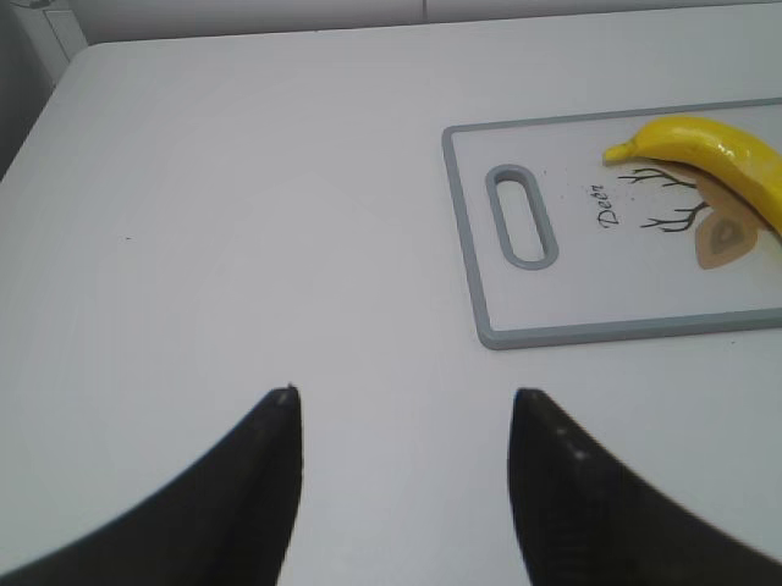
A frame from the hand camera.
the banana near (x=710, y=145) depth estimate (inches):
18.0
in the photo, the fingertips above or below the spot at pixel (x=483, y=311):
below
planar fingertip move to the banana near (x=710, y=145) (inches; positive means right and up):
9.2, 0.2
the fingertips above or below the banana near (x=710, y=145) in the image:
below
